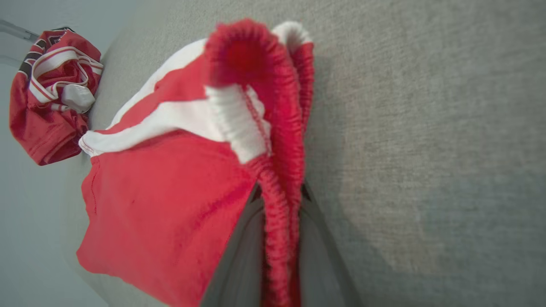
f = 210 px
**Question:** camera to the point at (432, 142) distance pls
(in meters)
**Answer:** 0.065

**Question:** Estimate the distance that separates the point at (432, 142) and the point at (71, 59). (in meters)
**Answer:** 0.416

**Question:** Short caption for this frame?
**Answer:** Gripper at red and white fabric

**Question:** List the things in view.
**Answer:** red and white fabric, crumpled red and white cloth item, dark gripper fingers, grey surface

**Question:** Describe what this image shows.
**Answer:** A close-up wrist-camera view of a dark gripper at a red and white piece of fabric on a grey surface, with another crumpled red and white cloth item further back.

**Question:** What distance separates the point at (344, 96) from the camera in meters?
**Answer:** 0.083

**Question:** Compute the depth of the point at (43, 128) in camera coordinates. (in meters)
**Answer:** 0.253

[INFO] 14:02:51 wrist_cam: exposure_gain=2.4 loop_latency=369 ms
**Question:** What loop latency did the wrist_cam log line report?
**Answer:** The log line reported a loop latency of 369 ms.

